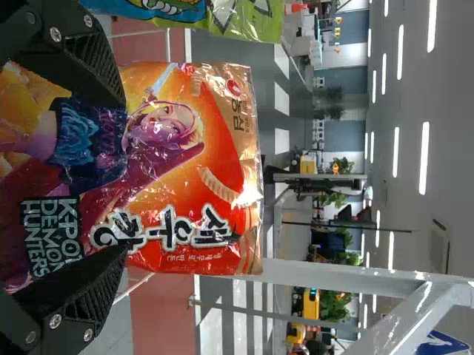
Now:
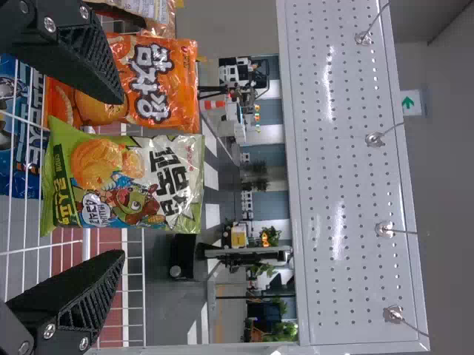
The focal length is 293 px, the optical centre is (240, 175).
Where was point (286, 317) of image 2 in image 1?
[350, 248]
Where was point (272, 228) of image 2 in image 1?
[344, 159]
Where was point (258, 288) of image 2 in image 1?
[324, 218]
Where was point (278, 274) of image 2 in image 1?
[348, 206]
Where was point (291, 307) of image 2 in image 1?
[356, 239]
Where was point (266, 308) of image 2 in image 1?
[330, 237]
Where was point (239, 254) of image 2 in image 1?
[310, 179]
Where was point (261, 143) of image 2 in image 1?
[339, 65]
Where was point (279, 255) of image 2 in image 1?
[354, 183]
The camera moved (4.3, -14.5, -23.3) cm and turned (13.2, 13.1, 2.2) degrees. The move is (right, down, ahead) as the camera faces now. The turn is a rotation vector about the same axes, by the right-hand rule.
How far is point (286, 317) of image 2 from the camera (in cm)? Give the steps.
Match in image 1: (350, 248)
Lens distortion: small
Corrected for the turn = (350, 248) rotated by (-13.2, -13.1, -2.2) degrees = (288, 315)
Disparity in x = 288 - 286 = 2 px, too small to triangulate
Depth ≈ 736.4 cm
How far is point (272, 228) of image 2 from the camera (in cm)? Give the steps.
Match in image 1: (344, 159)
Lens distortion: small
Corrected for the turn = (344, 159) rotated by (-13.2, -13.1, -2.2) degrees = (274, 224)
Disparity in y = 224 - 228 = -4 px, too small to triangulate
Depth ≈ 778.8 cm
